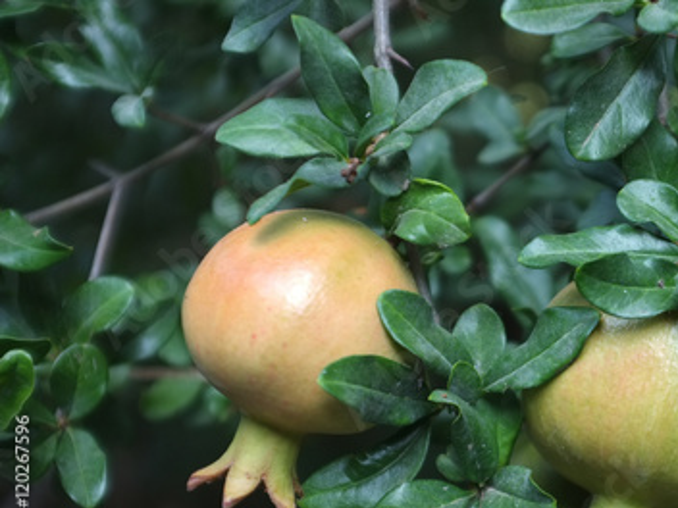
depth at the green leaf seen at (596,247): 0.437 m.
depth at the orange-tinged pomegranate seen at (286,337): 0.423 m.
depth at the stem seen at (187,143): 0.555 m.
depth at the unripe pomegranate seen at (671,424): 0.417 m.
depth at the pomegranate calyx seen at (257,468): 0.455 m.
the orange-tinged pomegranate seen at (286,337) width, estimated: 0.060 m.
